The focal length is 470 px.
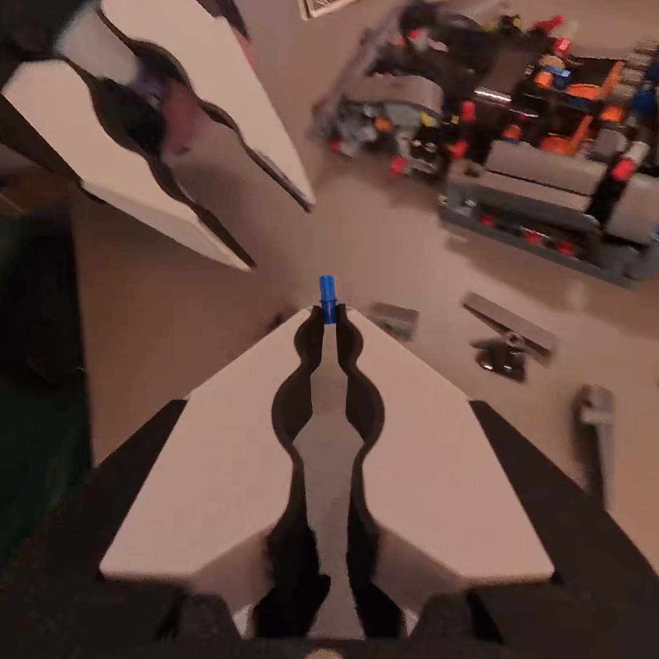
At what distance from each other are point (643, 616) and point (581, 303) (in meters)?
0.193

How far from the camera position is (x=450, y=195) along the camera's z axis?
0.776ft

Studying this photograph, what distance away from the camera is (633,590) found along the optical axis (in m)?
0.060

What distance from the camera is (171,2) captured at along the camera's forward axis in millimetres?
161

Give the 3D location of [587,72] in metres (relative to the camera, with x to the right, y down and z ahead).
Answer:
(0.140, -0.137, 0.259)

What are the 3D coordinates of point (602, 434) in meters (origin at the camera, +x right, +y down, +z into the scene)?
(0.109, 0.042, 0.183)

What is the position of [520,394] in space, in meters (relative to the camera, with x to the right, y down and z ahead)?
(0.090, 0.031, 0.216)

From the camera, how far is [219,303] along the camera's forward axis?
27.7cm

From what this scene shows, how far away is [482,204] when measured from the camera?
0.752 feet

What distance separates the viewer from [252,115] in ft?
0.533

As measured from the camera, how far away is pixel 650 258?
19.7 centimetres

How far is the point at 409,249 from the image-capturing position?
0.258 m

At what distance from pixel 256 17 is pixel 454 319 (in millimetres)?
282

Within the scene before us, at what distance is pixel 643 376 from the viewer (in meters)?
0.206
